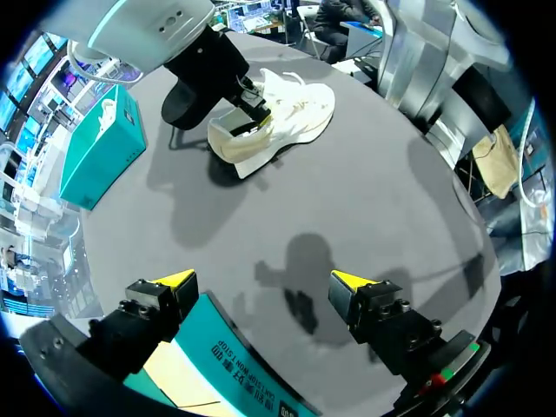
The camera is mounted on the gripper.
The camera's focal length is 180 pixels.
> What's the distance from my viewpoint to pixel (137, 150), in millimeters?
384 millimeters.
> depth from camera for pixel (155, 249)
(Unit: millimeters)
316 millimeters.
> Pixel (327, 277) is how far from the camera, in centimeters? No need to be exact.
27 centimeters.
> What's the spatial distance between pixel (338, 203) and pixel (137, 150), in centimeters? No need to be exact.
51 centimeters.
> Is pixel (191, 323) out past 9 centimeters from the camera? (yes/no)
Yes.
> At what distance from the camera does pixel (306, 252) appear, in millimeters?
288 millimeters.
